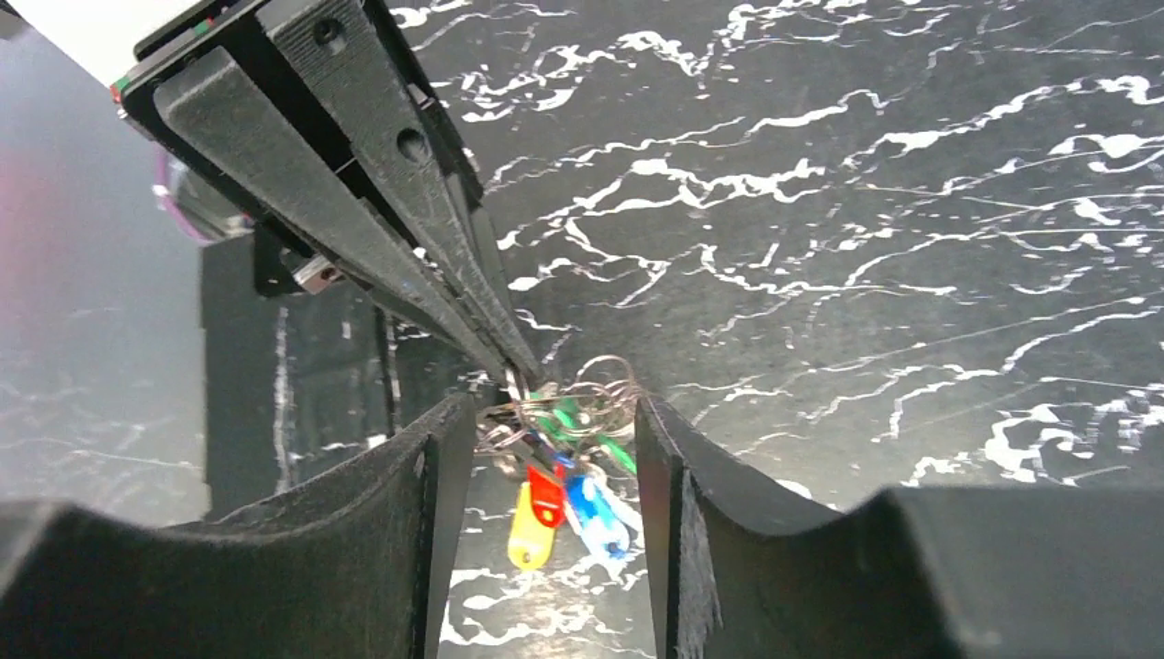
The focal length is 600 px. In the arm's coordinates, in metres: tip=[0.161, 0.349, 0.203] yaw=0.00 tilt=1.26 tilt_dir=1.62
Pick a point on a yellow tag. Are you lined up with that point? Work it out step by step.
Yellow tag: at (531, 536)
Spot straight below the gripper: (619, 496)
Offset right in the image ≈ -0.046 m
Offset up in the image ≈ -0.020 m
Image right, in the arm's axes = (cos(yaw), sin(yaw)) = (cos(0.00), sin(0.00)) = (1.000, 0.000)
Image up, in the arm's axes = (-sin(yaw), cos(yaw)) = (0.000, 1.000)
Move = offset right × image right + offset up × image up = -0.046 × (1.000, 0.000) + (-0.020) × (0.000, 1.000) = (-0.046, -0.020) m
New position = tip + move = (0.161, 0.349) + (-0.046, -0.020) = (0.115, 0.329) m
Length of the move = √((-0.046)² + (-0.020)²) = 0.050 m
Lined up (within 0.02 m)? 0.050 ≥ 0.02, so no
